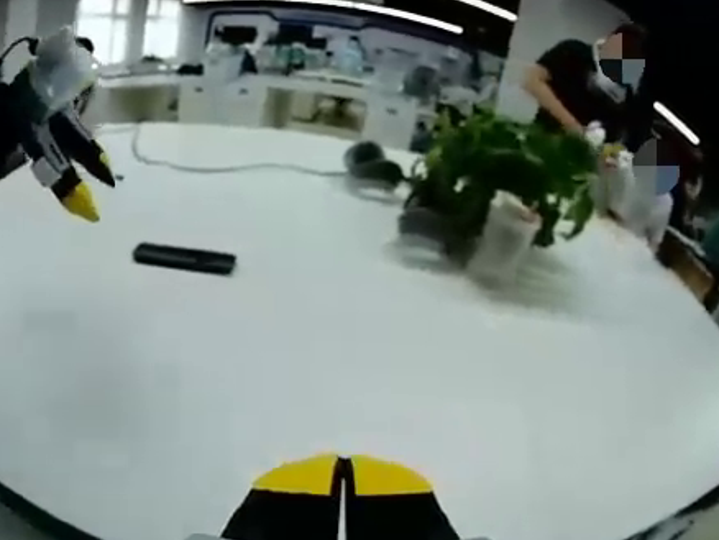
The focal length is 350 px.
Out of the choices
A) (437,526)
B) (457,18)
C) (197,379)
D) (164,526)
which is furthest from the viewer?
(457,18)

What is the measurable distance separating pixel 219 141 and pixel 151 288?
0.66 m

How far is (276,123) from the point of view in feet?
8.77

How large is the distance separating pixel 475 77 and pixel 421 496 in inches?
174.50

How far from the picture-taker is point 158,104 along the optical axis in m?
2.57

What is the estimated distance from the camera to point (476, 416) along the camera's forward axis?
1.040 feet

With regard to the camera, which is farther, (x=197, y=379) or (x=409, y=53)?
(x=409, y=53)

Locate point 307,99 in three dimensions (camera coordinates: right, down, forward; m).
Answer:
(-0.426, -1.479, 2.715)

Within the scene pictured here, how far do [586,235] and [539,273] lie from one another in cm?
47.9

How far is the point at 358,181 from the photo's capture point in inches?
30.99

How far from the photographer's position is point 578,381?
0.38 metres

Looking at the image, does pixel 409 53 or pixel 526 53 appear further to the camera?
pixel 409 53

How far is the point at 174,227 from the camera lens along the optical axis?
48.6 centimetres

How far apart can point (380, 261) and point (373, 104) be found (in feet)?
7.64

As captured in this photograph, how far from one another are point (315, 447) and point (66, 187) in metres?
0.34

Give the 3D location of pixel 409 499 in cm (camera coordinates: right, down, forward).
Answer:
(1.4, 5.9, 7.4)

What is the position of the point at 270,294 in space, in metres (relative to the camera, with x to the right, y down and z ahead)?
(-0.107, 0.029, 0.407)

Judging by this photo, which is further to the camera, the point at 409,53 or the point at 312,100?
the point at 409,53

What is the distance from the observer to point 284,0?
335.0 cm

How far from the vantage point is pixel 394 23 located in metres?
3.58

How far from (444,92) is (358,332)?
3.22m

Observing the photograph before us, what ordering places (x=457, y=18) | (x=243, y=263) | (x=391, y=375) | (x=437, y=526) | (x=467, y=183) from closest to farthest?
1. (x=437, y=526)
2. (x=391, y=375)
3. (x=243, y=263)
4. (x=467, y=183)
5. (x=457, y=18)

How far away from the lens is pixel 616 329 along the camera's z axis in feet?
1.67
